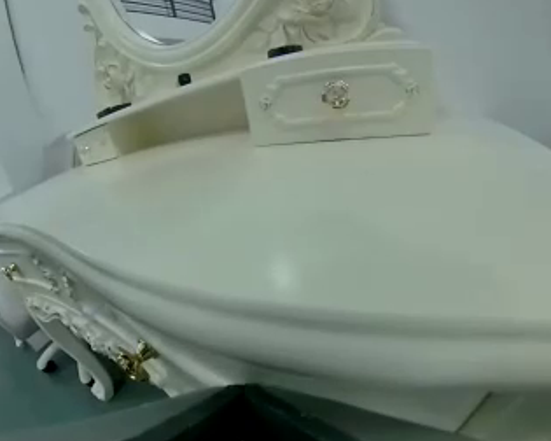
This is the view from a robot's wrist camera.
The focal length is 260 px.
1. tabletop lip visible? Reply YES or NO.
YES.
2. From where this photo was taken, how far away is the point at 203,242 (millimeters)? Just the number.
100
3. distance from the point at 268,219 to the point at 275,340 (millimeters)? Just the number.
56
